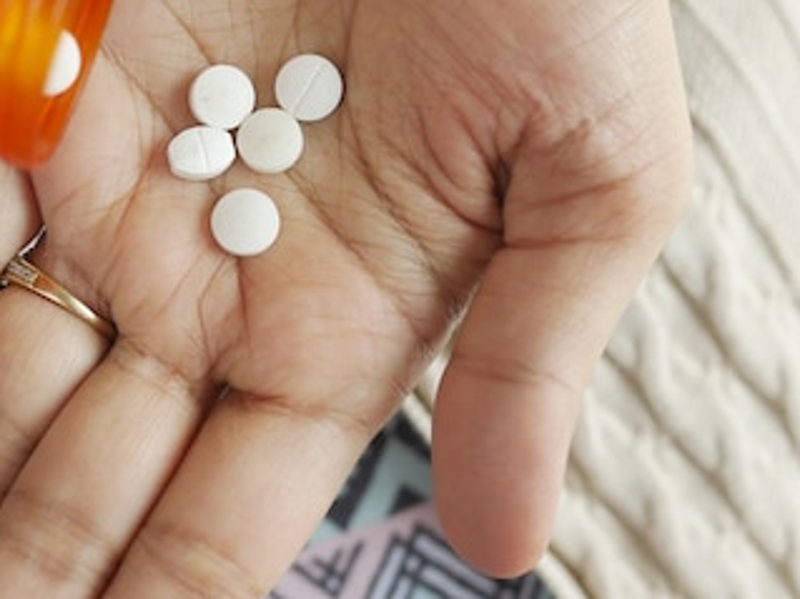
The gold ring at pixel (51, 291) sits 34.5 cm from the camera.
In real life, the gold ring at pixel (51, 291) is about 2.0 cm long.
